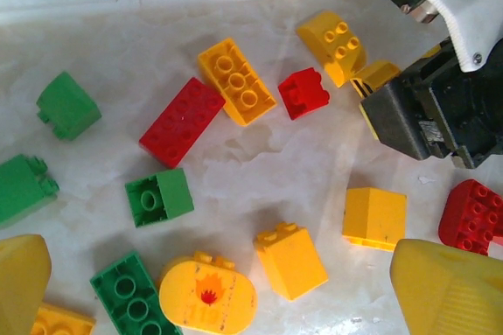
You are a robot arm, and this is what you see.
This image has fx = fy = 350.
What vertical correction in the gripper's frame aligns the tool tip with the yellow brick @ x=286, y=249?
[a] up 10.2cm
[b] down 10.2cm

b

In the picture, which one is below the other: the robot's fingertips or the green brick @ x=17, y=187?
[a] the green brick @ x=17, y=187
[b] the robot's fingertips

b

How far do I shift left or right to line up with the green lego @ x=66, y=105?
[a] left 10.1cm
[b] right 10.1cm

a

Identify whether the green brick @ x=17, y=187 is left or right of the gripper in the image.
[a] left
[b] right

a

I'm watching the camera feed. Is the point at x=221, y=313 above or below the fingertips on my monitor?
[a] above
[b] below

b

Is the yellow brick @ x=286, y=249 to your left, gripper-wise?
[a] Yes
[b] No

b

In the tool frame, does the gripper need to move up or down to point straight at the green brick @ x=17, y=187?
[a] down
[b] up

a

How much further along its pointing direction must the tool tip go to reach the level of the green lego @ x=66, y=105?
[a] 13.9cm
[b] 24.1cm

a

